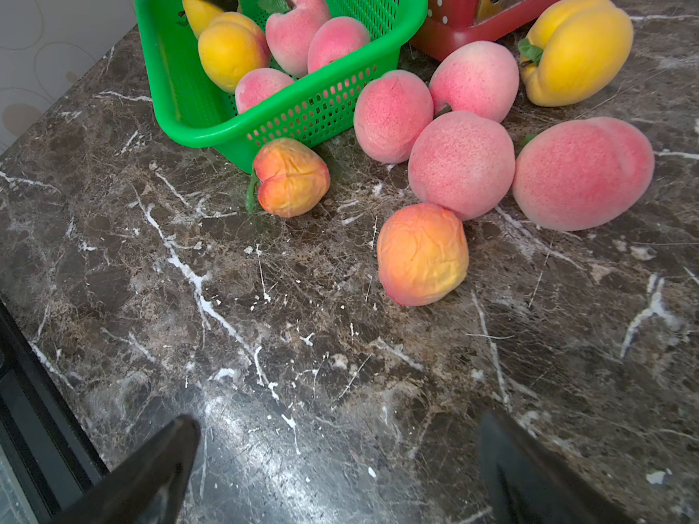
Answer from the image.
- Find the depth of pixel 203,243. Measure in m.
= 0.323
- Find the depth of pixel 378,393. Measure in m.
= 0.239
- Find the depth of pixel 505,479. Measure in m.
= 0.085
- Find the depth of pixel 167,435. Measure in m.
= 0.079
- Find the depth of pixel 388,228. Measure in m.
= 0.224
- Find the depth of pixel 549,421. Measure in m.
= 0.214
